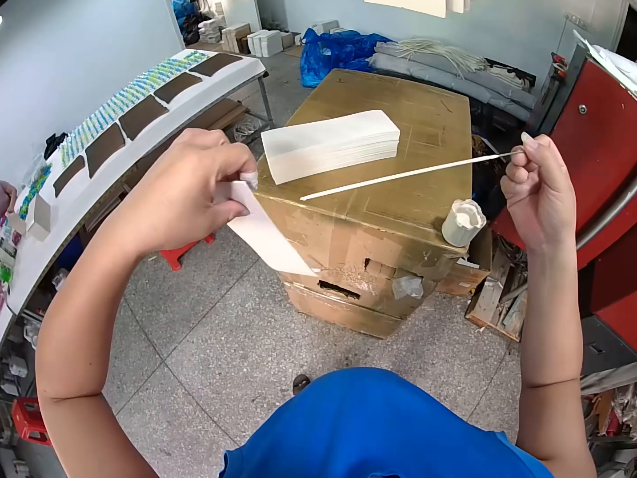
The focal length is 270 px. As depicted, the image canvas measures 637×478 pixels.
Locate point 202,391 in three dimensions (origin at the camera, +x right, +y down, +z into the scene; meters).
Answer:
(-0.627, 0.820, 1.203)

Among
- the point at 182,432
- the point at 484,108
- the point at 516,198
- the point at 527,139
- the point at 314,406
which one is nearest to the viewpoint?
the point at 527,139

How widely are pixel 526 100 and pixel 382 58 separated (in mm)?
1433

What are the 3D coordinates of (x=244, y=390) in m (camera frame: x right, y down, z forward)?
(-0.380, 0.779, 1.207)

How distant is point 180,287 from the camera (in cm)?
152.3

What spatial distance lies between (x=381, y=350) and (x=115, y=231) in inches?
52.44

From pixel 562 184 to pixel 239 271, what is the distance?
1538 mm

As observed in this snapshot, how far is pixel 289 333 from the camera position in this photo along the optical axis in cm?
135.4

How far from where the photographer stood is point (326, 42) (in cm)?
242.9

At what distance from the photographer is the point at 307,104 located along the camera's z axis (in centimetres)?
73.1

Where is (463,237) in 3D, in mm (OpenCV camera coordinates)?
(259, -2, 438)

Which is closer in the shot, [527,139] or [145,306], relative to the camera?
[527,139]

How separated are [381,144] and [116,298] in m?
0.56

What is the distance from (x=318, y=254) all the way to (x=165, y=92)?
5.158 ft

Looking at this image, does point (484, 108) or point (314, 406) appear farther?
point (484, 108)

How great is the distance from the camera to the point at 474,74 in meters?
1.79

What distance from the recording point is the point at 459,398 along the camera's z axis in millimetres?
1066

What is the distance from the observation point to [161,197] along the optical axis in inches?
7.27

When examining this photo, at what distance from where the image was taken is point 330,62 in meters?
2.32

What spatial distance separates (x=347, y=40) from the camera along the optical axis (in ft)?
8.20

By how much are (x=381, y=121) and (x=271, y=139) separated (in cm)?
25.0

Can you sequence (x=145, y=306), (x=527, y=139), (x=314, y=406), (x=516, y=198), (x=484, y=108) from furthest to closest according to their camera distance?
(x=484, y=108) → (x=145, y=306) → (x=314, y=406) → (x=516, y=198) → (x=527, y=139)
